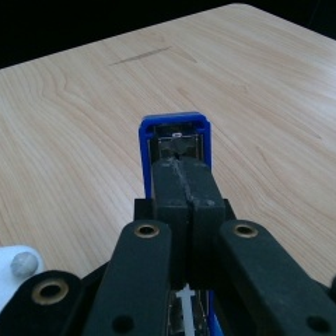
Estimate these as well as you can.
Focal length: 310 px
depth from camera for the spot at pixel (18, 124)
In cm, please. About 30 centimeters
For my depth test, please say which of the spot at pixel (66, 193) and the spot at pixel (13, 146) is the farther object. The spot at pixel (13, 146)
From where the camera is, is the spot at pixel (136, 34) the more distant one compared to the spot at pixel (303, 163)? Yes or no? Yes
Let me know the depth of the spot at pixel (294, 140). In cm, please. About 28 centimeters
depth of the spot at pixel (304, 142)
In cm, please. About 28 centimeters
